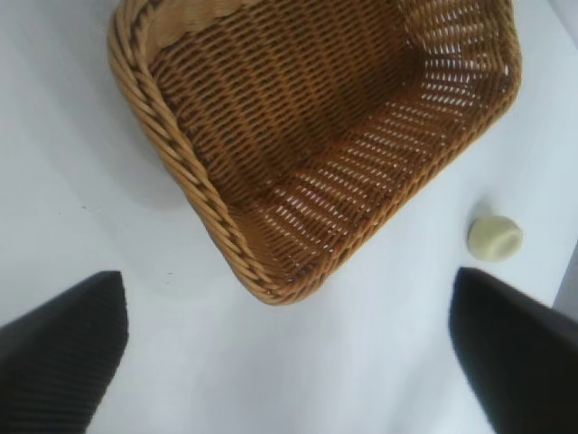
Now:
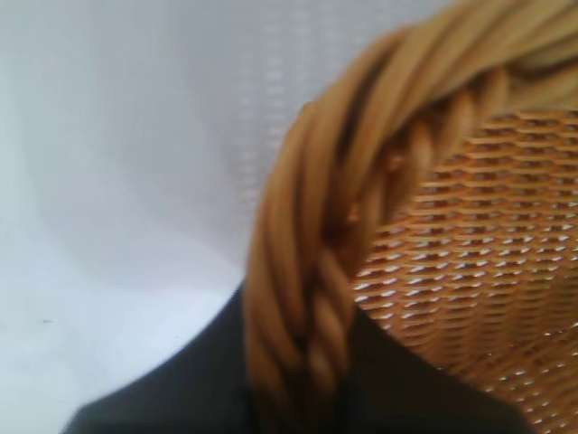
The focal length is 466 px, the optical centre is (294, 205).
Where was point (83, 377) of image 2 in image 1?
[106, 237]
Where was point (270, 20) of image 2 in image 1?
out of view
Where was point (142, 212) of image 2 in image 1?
[126, 114]
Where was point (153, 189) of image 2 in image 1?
hidden
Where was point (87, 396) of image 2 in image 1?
[110, 252]
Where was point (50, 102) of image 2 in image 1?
[62, 43]
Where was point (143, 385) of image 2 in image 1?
on the gripper
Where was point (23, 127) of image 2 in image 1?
[49, 60]
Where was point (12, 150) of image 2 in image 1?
[43, 75]
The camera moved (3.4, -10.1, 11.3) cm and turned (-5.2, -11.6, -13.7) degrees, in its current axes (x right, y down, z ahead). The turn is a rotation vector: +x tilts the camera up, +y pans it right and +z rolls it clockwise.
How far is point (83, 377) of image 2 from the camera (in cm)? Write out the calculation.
Same point in image 1: (106, 237)
Lens distortion: small
With the camera's turn undone = (106, 237) rotated by (5.2, 11.6, 13.7) degrees = (211, 162)
Parallax in y = 162 - 377 = -215 px
Pixels from centre = 162 - 205 = -43 px
Depth = (focal length * move down - pixels from centre * move ahead) / parallax = (466 * (-10.1) - (-43) * 11.3) / (-215) = (-4706.6 - (-485.9)) / (-215) = -4220.7 / (-215) = 19.6 cm
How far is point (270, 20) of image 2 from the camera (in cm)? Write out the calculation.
Same point in image 1: out of view, so can't triangulate
Depth by eye ~ 17.4 cm
